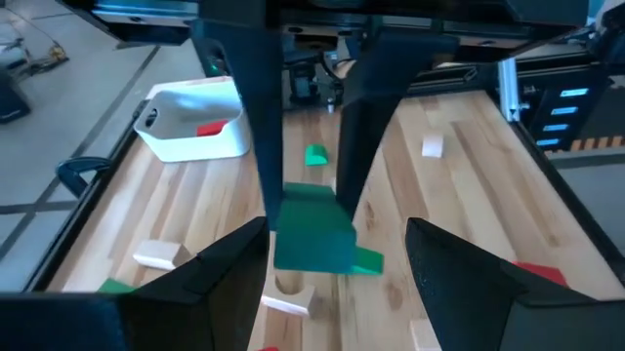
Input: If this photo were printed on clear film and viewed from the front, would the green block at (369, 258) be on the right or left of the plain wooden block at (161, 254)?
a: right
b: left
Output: a
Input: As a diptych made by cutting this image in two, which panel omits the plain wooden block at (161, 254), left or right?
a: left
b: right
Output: b
